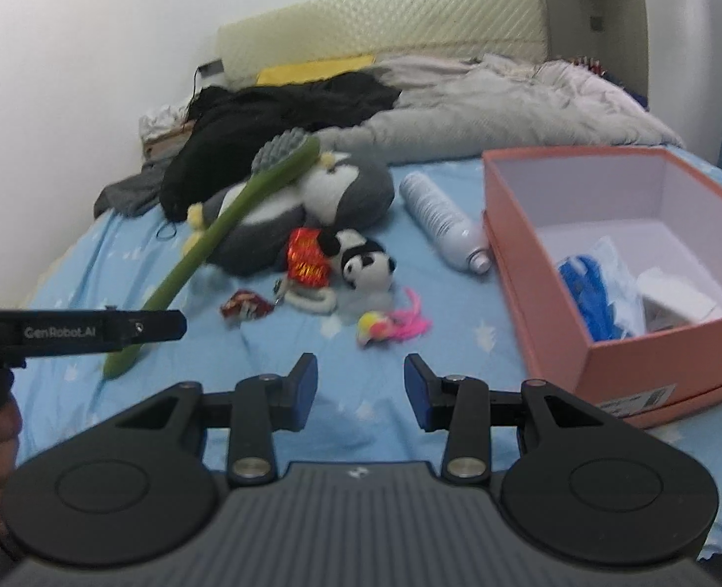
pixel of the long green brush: (216,235)
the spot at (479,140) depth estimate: 66 centimeters
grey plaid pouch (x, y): not in view
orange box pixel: (651,364)
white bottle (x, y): (446,225)
